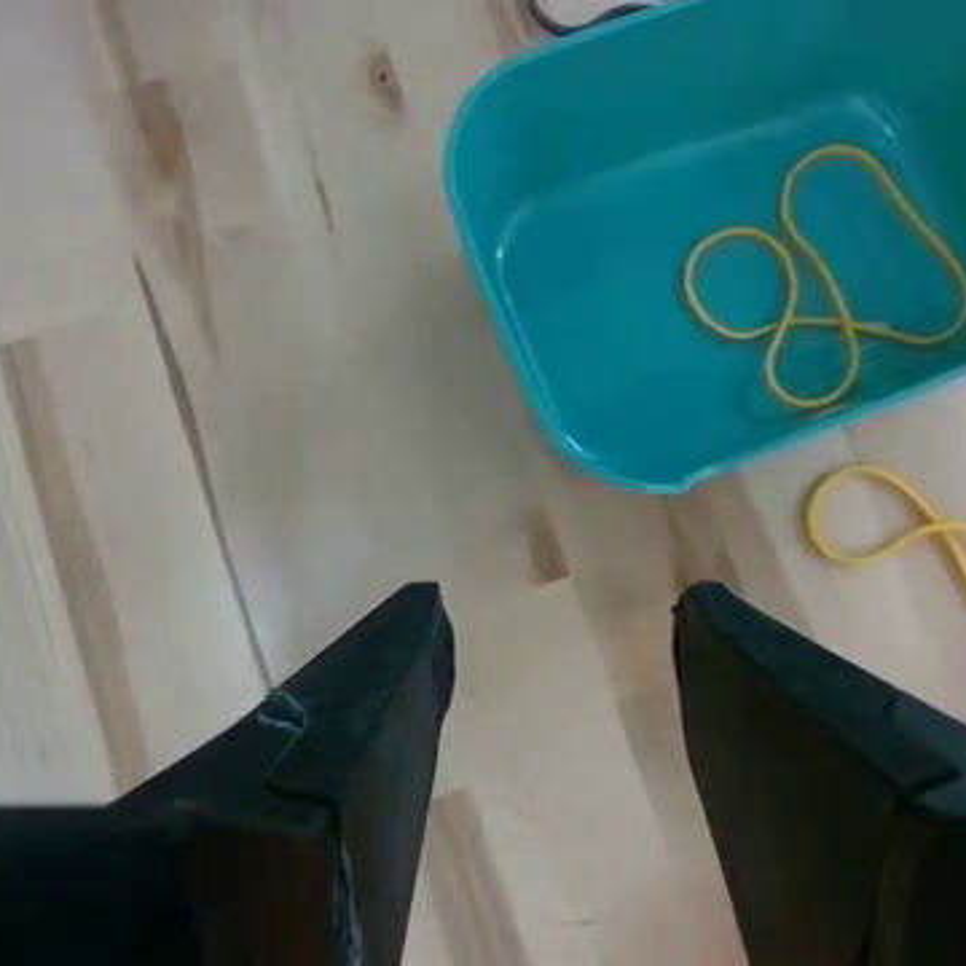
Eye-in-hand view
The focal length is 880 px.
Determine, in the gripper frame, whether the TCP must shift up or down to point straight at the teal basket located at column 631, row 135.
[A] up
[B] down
A

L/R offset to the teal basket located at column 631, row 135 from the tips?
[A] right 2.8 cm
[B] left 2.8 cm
A

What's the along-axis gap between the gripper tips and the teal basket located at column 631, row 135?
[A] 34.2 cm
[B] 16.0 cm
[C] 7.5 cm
B

